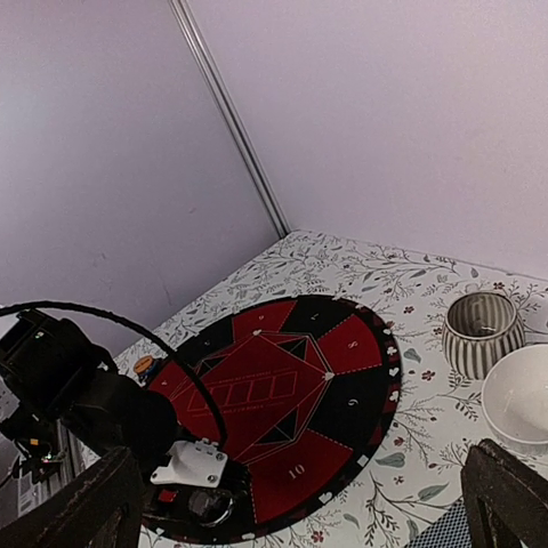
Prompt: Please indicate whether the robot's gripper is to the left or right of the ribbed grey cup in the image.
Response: Left.

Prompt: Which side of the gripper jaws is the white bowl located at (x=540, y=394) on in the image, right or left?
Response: Right.

